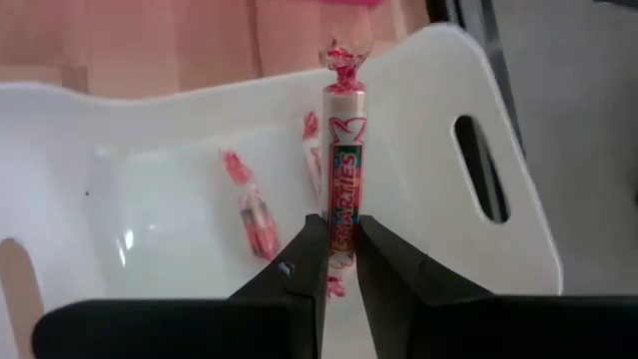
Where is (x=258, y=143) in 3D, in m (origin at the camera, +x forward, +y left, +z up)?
(0.184, 0.034, 0.020)

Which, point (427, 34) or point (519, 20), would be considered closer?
point (427, 34)

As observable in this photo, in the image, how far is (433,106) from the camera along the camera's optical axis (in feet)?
0.569

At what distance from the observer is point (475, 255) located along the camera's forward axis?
16.9cm

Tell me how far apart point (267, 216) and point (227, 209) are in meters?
0.022

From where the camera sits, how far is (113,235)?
0.157 m

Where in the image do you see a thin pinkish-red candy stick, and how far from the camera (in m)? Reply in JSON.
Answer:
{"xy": [344, 149], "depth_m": 0.091}

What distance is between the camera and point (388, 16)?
0.783 feet

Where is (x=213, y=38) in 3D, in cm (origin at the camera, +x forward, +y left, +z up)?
(19.4, 6.3, 8.4)

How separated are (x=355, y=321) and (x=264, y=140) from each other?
113 millimetres

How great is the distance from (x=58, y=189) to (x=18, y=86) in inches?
2.04

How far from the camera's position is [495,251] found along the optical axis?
0.531ft

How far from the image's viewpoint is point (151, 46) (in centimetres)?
18.1

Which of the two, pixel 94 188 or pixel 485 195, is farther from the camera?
pixel 485 195

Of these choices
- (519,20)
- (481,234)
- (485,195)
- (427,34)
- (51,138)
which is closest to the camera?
(51,138)

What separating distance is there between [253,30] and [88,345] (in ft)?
0.661

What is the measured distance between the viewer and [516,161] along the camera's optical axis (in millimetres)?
151

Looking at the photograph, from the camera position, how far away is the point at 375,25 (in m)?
0.234
